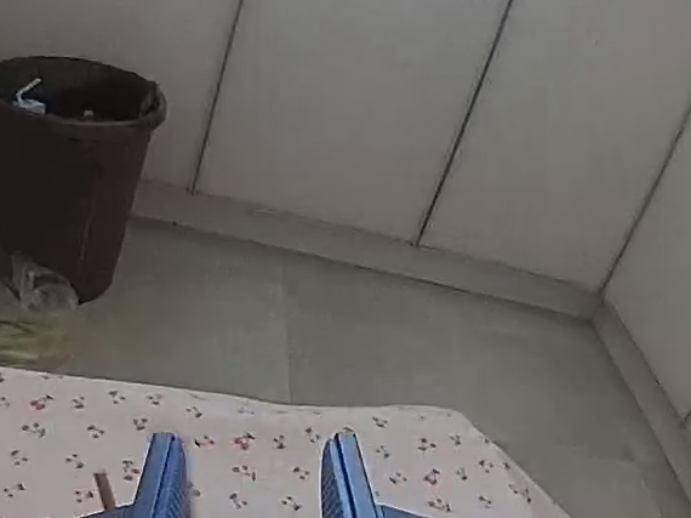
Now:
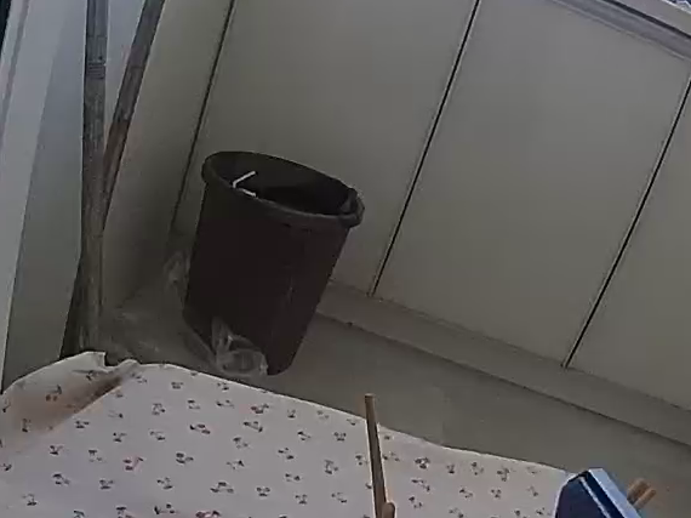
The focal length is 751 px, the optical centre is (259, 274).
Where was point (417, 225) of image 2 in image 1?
[233, 110]
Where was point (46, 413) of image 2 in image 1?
out of view
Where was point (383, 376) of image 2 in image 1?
[214, 280]
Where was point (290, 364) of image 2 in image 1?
[106, 288]
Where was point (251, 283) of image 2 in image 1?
[47, 208]
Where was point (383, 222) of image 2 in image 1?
[193, 112]
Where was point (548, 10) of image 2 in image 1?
out of view
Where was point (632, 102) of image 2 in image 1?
out of view
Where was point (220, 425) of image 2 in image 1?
out of view
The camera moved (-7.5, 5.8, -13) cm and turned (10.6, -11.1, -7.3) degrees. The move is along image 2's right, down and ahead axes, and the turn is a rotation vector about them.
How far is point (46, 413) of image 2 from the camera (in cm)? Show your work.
Match in image 1: out of view, so can't triangulate
Depth ≈ 58.2 cm
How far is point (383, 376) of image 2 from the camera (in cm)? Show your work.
Match in image 1: (214, 280)
Lens distortion: small
Without the rotation = (214, 280) rotated by (-10.6, 11.1, 7.3) degrees = (351, 425)
Parallax in y = 425 − 376 = 49 px
Pixels from centre = 425 − 274 = 151 px
Depth = (focal length × move down − pixels from centre × move ahead) / parallax = (751 × 5.8 − 151 × (-13)) / 49 = (4355.8 − (-1963)) / 49 = 6318.8 / 49 = 129.0 cm
